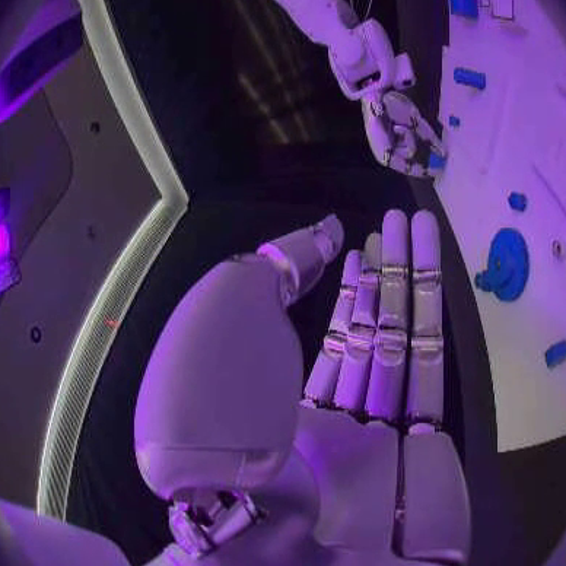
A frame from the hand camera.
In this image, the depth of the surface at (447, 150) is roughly 25.1cm.
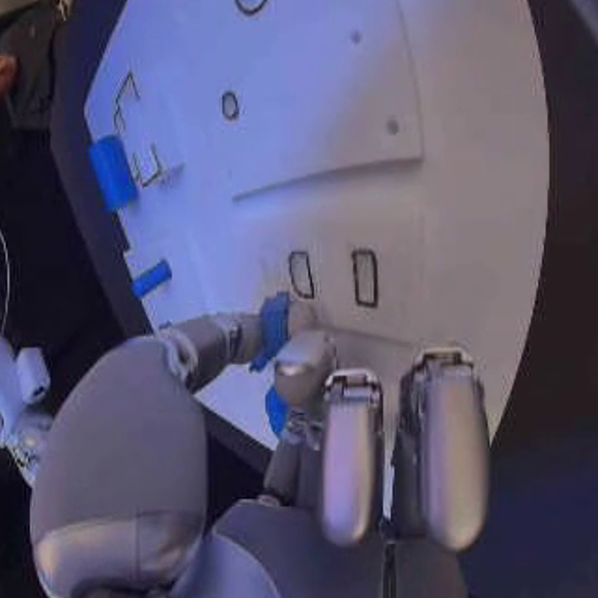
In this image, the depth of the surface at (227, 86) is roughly 12.0cm.
